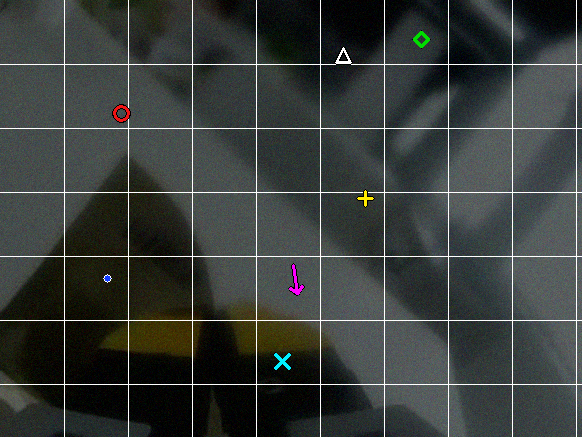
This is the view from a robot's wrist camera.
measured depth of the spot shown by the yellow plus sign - 2.9 metres.
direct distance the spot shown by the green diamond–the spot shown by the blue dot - 5.4 metres.
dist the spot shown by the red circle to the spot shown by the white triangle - 4.8 metres.
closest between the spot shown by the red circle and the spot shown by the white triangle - The spot shown by the red circle.
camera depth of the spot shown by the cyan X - 0.1 metres.
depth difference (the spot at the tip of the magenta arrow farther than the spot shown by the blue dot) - 0.6 metres.
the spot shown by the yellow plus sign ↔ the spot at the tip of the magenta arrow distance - 2.3 metres.
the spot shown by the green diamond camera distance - 4.8 metres.
